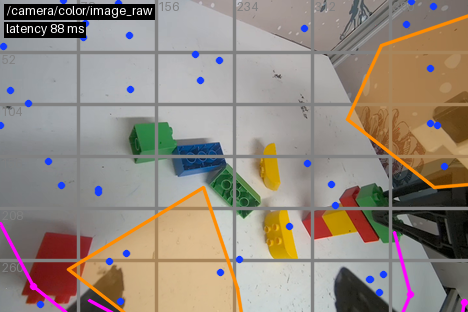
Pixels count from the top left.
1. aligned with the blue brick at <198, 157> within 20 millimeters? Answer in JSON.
{"value": false}
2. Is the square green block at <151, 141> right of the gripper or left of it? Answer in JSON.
{"value": "left"}
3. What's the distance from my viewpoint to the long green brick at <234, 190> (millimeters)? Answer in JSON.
{"value_mm": 287}
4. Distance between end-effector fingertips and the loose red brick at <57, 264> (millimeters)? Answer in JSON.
{"value_mm": 140}
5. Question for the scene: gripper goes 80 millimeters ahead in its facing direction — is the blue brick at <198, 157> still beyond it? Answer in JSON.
{"value": true}
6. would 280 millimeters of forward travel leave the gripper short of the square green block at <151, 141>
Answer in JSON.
{"value": false}
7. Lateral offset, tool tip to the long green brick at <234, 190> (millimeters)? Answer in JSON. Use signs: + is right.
{"right_mm": 9}
